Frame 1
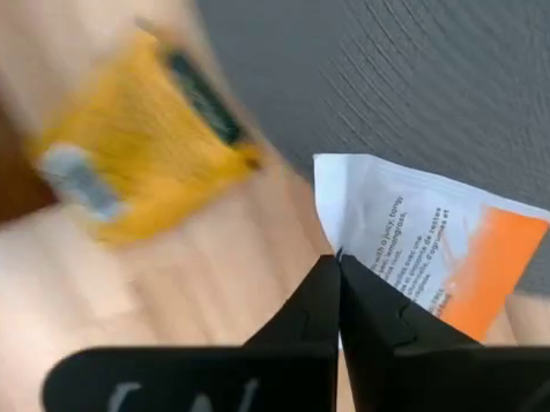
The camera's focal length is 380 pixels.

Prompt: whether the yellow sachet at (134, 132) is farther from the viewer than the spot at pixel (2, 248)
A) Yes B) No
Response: B

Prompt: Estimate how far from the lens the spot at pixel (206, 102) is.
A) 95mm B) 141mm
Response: B

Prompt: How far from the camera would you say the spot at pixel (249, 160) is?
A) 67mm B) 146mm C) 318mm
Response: B

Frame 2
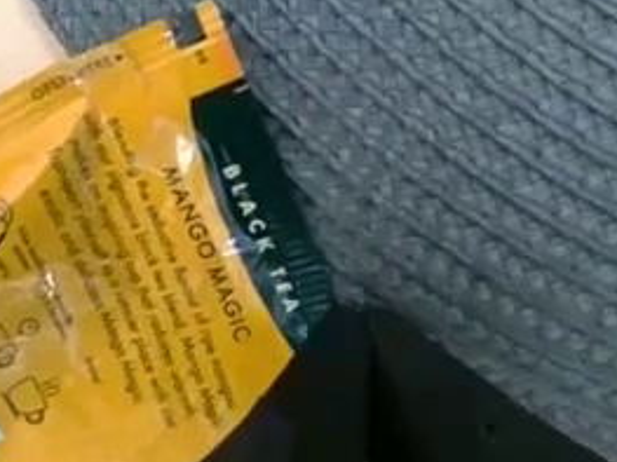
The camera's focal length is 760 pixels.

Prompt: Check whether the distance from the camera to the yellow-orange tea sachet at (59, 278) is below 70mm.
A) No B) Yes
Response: A

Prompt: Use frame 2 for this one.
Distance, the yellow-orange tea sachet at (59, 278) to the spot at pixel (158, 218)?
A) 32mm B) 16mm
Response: B

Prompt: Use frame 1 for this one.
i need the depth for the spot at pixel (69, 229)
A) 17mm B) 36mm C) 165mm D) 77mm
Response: C

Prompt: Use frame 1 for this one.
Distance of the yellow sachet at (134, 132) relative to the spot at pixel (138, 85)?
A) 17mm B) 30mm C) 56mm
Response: A

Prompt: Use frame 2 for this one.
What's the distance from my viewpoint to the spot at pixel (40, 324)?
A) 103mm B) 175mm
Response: A

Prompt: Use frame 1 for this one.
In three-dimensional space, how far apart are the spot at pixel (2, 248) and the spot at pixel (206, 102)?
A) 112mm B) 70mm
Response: A

